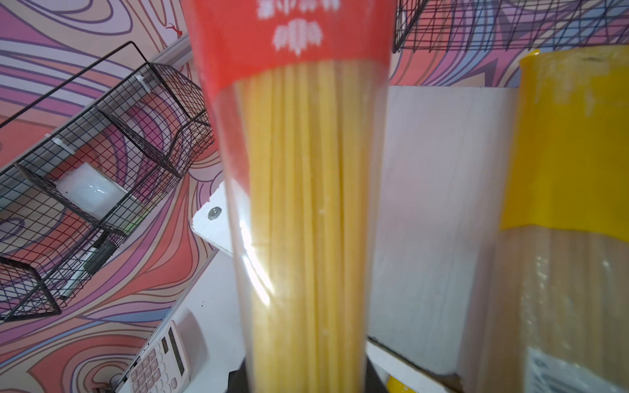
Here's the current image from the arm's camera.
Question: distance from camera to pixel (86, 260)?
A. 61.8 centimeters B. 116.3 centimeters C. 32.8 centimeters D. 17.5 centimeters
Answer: C. 32.8 centimeters

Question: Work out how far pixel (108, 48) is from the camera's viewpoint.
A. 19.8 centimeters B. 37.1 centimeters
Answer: B. 37.1 centimeters

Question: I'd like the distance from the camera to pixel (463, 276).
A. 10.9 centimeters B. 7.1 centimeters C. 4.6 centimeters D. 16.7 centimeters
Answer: A. 10.9 centimeters

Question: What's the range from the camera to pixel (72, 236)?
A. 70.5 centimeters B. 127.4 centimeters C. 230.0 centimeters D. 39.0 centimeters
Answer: D. 39.0 centimeters

